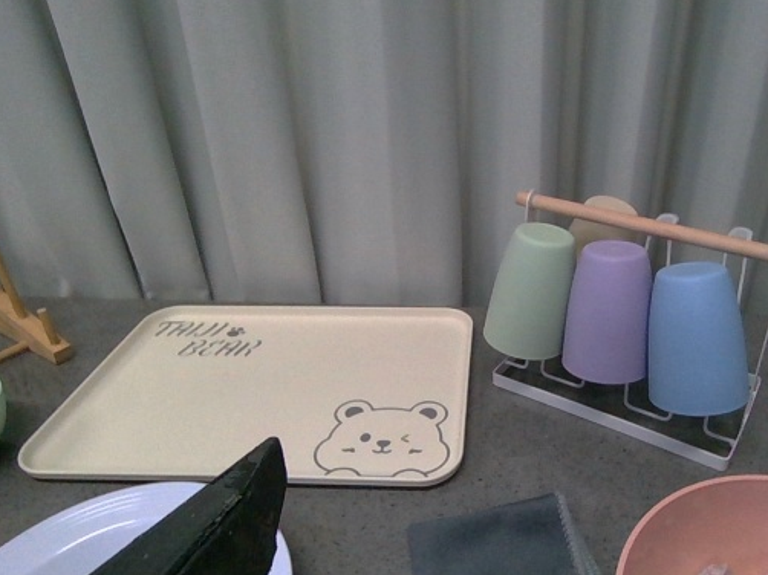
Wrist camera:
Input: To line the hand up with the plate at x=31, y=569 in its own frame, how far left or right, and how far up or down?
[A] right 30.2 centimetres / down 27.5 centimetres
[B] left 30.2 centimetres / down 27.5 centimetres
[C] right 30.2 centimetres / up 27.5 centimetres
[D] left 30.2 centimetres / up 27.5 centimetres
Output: B
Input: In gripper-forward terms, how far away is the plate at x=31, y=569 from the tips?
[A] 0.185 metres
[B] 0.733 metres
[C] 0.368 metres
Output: A
